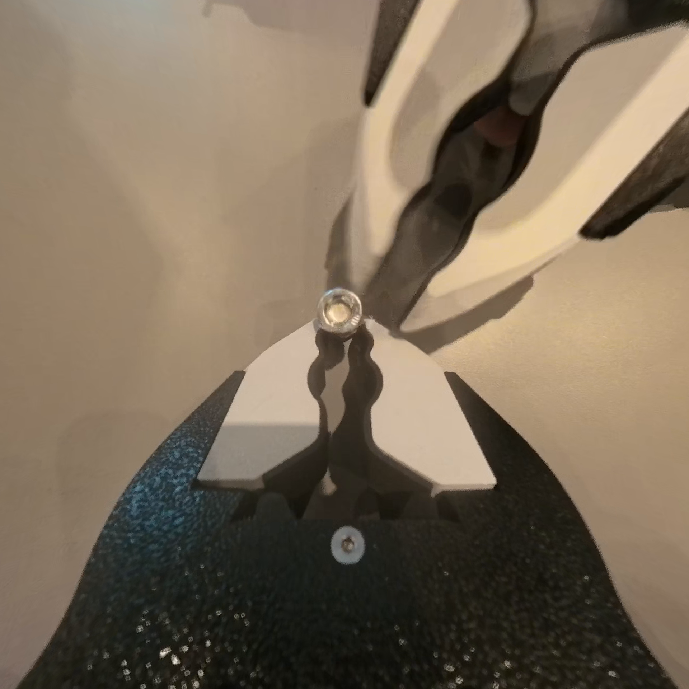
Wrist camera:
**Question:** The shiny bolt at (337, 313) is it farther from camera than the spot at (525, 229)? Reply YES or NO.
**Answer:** YES

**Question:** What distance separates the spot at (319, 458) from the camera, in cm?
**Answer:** Approximately 7.1 cm

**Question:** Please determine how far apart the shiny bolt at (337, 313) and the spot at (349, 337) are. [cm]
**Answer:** Approximately 3.3 cm

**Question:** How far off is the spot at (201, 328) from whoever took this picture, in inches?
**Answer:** Approximately 6.1 in

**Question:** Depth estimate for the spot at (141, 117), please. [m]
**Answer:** Approximately 0.177 m

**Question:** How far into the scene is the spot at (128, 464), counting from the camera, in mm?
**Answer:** Approximately 146 mm

